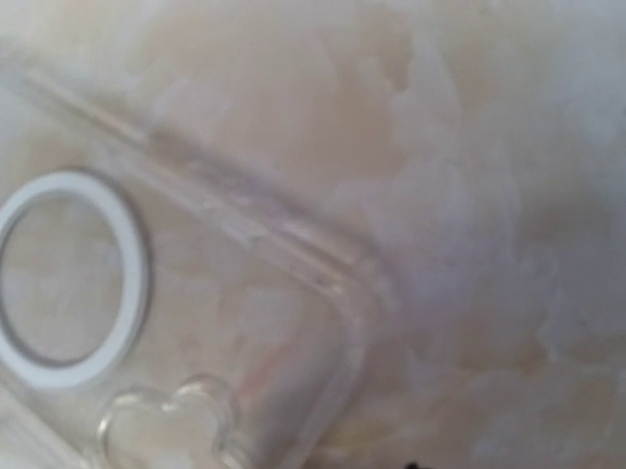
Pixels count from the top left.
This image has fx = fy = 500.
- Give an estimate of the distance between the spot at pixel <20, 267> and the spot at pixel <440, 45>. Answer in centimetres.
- around 12.0 centimetres
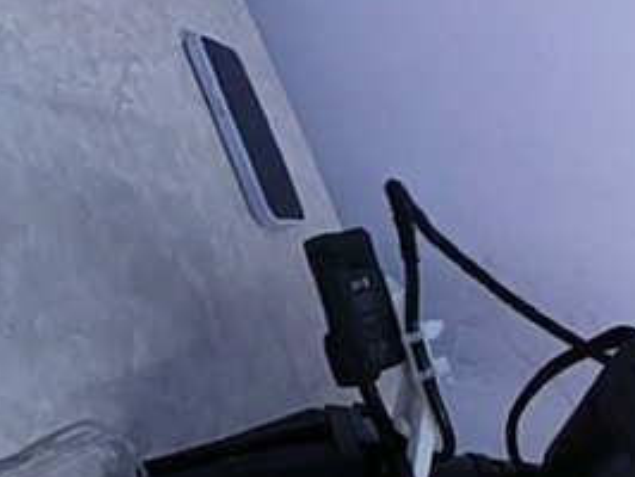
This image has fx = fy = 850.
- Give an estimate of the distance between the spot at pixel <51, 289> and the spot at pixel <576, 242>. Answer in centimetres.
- around 54.9 centimetres
